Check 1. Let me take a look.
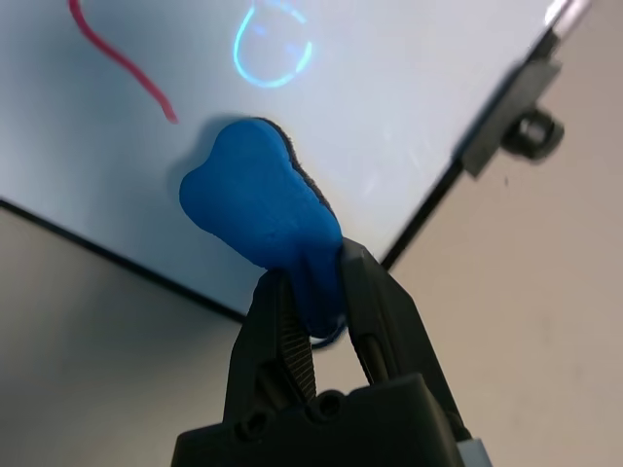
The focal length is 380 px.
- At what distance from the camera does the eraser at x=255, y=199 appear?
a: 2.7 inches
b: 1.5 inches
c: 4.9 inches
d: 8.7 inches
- c
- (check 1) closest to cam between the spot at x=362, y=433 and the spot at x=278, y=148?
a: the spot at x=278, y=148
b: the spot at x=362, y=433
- b
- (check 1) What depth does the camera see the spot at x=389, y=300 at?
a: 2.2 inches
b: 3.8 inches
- b
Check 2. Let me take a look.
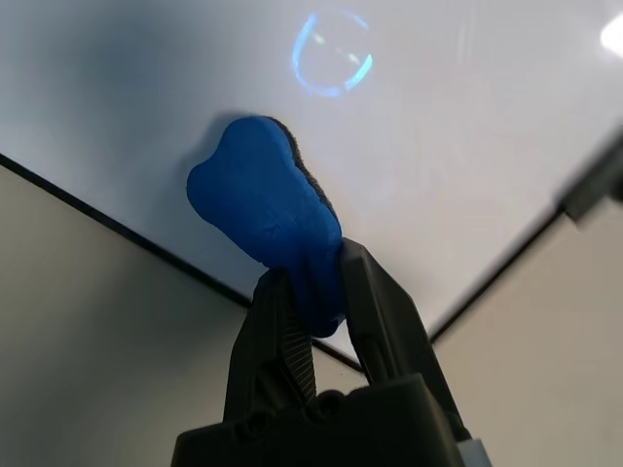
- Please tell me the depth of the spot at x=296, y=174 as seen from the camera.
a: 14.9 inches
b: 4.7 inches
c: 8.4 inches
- b
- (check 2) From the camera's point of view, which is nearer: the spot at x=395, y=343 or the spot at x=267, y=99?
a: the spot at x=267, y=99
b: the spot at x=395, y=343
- b
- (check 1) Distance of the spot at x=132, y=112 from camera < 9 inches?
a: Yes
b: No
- a
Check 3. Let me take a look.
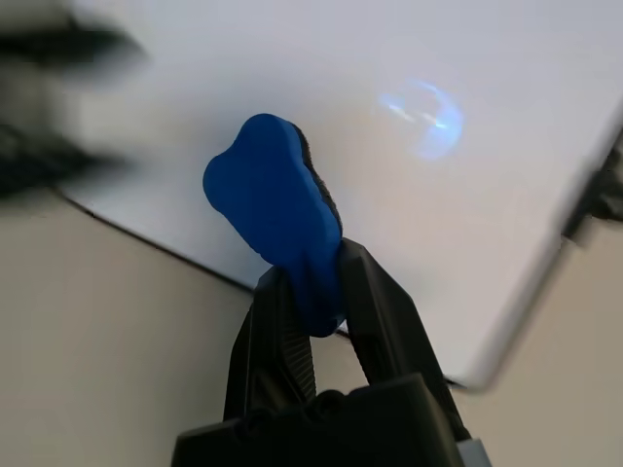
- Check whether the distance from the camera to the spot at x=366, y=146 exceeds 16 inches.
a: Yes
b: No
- b
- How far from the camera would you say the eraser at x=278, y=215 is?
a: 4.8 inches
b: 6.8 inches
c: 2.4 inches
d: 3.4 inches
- a
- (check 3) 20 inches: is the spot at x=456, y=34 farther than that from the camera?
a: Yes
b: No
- b
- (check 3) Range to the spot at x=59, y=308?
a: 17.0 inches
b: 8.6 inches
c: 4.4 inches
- b
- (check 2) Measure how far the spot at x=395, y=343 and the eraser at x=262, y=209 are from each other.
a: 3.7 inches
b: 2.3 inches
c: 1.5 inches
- b
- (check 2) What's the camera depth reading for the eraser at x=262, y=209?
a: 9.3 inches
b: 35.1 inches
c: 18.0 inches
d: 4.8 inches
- d
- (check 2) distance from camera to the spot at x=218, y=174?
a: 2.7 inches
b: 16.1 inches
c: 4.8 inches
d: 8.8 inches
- c
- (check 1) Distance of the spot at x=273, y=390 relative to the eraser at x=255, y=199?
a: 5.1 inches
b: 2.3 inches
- b
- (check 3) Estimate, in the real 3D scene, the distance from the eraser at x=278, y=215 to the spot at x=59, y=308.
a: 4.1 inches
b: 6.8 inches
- b
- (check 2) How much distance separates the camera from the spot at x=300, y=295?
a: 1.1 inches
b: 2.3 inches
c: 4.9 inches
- c
